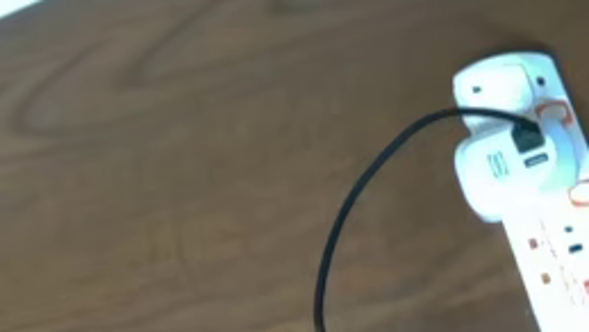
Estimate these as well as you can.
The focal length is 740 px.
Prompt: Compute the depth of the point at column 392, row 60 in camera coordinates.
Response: 0.534 m from the camera.

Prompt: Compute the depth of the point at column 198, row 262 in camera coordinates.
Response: 0.539 m from the camera.

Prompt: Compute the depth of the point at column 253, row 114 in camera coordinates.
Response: 0.560 m from the camera.

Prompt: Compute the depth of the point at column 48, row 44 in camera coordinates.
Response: 0.646 m from the camera.

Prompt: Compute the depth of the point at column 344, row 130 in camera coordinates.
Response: 0.531 m from the camera.

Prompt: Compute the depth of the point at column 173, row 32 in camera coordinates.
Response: 0.606 m from the camera.

